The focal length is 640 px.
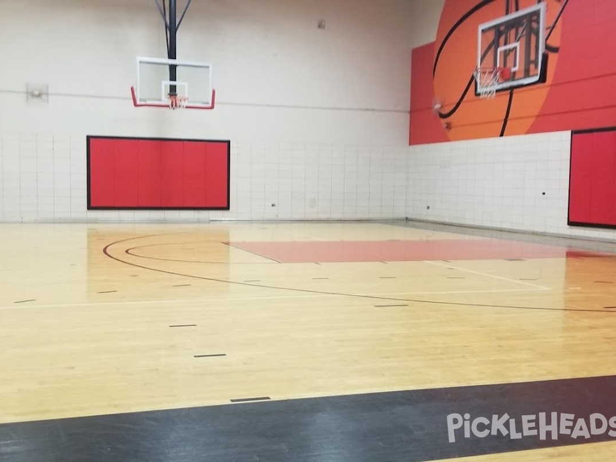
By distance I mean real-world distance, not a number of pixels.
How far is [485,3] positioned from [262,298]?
11158 mm

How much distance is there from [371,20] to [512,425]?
1552cm

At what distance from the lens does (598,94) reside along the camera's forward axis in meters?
11.3

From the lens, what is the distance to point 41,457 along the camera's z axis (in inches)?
83.3

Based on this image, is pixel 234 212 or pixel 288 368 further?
pixel 234 212

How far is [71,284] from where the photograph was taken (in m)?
5.71

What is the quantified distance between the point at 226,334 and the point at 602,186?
9363mm

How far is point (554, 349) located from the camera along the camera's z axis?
3.66 meters

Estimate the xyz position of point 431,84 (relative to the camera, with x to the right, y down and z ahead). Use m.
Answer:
(3.13, -3.72, 16.08)

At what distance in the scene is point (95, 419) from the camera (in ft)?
8.09

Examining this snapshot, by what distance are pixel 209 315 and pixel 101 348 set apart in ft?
3.45

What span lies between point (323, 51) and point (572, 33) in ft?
21.1

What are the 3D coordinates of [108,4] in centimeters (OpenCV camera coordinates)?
(-454, -517, 1449)

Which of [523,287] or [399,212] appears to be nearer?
[523,287]

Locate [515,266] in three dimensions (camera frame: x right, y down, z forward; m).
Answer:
(2.49, 0.42, 7.60)

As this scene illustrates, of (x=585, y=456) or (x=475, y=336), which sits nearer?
(x=585, y=456)

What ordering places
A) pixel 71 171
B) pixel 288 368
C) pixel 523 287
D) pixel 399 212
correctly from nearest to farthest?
pixel 288 368 < pixel 523 287 < pixel 71 171 < pixel 399 212

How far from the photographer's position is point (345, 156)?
55.0ft

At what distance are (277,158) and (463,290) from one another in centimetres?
1090

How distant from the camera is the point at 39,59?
14109mm

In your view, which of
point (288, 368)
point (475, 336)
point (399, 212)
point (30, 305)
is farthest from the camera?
point (399, 212)

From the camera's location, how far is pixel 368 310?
188 inches

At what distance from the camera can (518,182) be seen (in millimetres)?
13264
